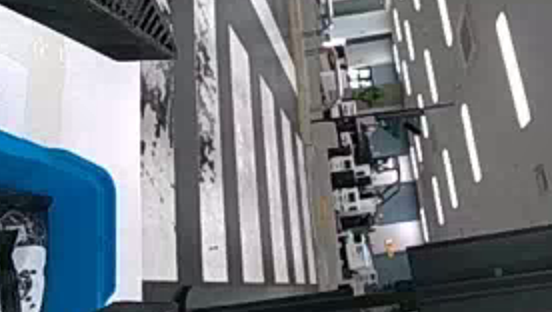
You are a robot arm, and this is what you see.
**Tell me how far into the scene point column 211, row 153 sits, measured from the camera. Give it in centimeters. A rough figure will do.**
293

**I want the one farther from the camera, point column 327, row 283 or point column 229, row 131.**
point column 327, row 283

**Point column 121, row 231 or point column 91, row 203, which one's closer?**
point column 91, row 203

**Checking: how far is point column 543, row 123 from my camera right now in centimeters? A rough figure will do.**
342

**the depth at point column 263, row 87 in centimeters? A rough figure will do.**
441

